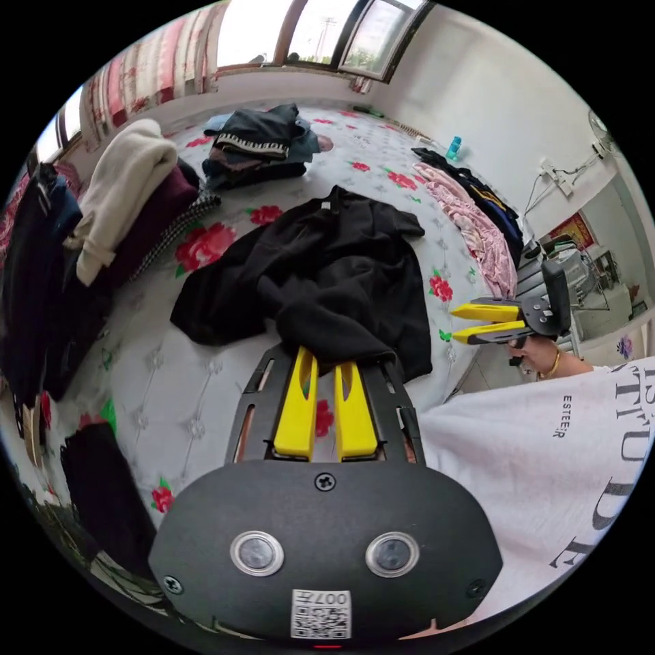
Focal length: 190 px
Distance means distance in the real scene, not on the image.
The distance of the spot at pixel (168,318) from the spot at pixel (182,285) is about 70mm.
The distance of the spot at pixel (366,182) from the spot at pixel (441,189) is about 388mm.
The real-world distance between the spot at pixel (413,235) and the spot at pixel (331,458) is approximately 550mm.
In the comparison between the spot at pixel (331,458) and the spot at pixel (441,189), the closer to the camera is the spot at pixel (331,458).
